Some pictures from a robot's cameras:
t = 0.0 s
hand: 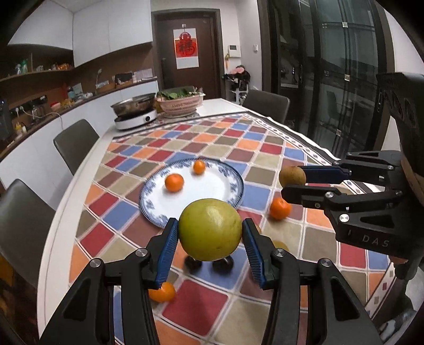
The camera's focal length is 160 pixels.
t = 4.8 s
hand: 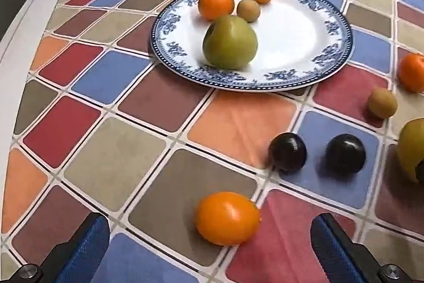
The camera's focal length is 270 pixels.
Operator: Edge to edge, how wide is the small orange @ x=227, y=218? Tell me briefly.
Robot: Close to 4 cm.
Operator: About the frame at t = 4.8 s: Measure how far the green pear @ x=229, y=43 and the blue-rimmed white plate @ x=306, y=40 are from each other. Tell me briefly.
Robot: Around 10 cm.
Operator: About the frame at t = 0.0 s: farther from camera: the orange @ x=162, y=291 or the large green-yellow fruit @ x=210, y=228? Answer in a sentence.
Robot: The farther one is the orange.
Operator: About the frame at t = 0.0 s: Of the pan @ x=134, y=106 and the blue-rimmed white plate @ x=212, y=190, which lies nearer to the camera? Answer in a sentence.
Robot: It's the blue-rimmed white plate.
